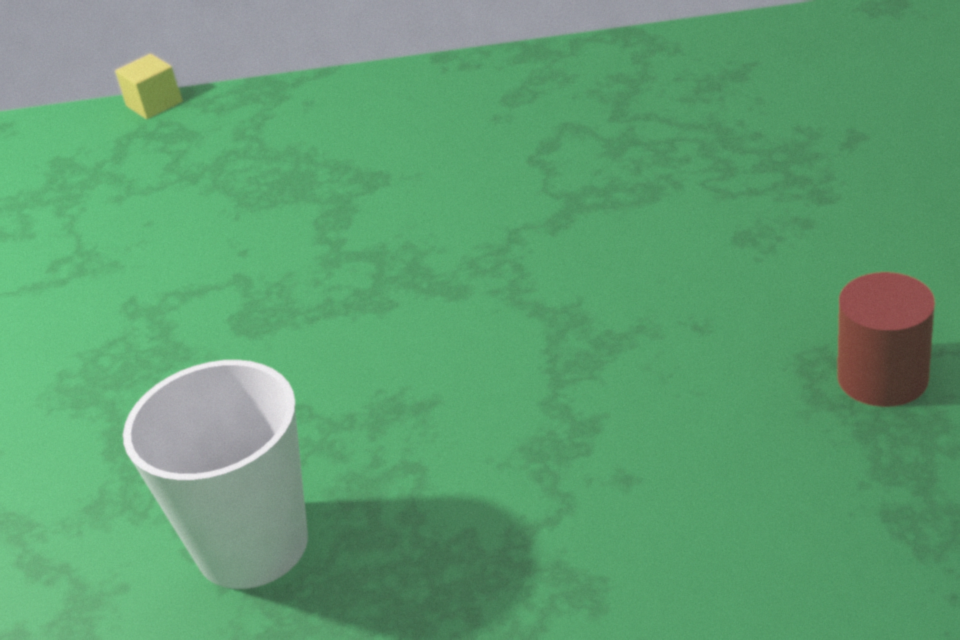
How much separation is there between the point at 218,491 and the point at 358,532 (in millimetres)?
89

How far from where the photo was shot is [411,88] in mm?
978

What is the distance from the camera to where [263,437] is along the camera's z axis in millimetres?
669

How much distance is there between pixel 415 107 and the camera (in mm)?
959

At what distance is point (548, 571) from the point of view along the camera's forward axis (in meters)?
0.64

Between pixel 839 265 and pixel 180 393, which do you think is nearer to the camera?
pixel 180 393

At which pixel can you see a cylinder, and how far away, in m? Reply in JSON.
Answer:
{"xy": [885, 338], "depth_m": 0.666}

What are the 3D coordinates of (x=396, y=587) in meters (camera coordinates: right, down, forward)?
(-0.036, 0.116, 0.646)

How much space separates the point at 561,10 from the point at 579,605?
2290 mm

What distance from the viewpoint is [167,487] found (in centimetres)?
60.8

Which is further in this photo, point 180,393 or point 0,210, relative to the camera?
point 0,210

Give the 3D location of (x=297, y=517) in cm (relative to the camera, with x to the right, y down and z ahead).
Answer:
(-8.0, 8.6, 65.1)

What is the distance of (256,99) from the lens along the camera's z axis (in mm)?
994

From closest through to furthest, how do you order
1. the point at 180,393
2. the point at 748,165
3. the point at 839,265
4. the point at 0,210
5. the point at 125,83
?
1. the point at 180,393
2. the point at 839,265
3. the point at 748,165
4. the point at 0,210
5. the point at 125,83

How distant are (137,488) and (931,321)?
14.95 inches

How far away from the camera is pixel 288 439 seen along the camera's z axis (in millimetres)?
620

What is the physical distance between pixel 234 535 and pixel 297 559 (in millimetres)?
45

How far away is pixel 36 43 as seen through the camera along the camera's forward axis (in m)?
2.99
